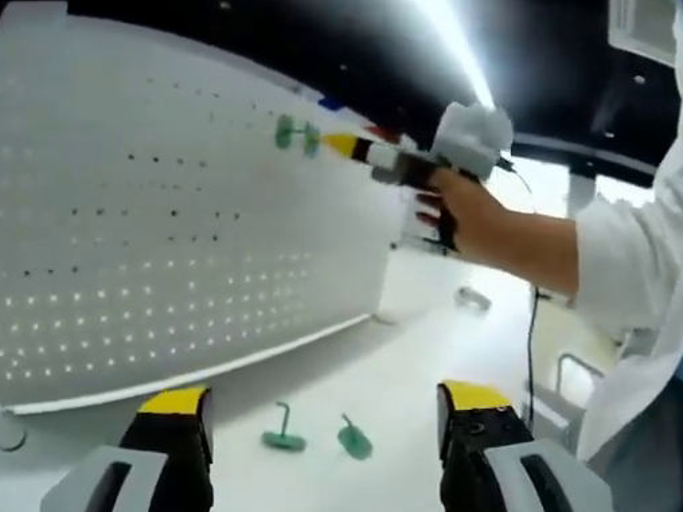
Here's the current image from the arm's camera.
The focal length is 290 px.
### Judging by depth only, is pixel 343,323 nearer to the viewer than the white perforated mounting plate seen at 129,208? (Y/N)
N

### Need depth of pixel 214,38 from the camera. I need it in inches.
80.8 in

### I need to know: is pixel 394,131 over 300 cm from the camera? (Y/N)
Y

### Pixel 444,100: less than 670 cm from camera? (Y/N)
Y

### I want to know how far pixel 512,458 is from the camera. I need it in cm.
5.3 cm

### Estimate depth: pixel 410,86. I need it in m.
3.197 m

